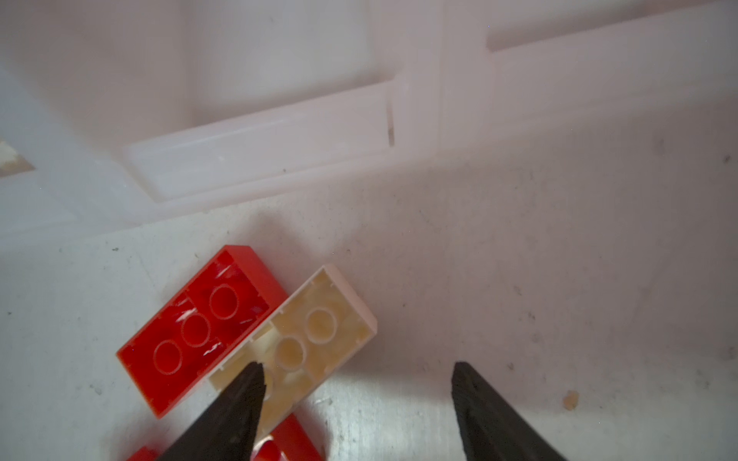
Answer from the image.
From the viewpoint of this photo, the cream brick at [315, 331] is 10 cm away.
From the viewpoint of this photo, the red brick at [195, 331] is 11 cm away.
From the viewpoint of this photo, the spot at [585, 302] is 11 cm away.
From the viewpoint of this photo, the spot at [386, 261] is 12 cm away.
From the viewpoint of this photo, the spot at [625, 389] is 11 cm away.
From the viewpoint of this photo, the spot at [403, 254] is 12 cm away.
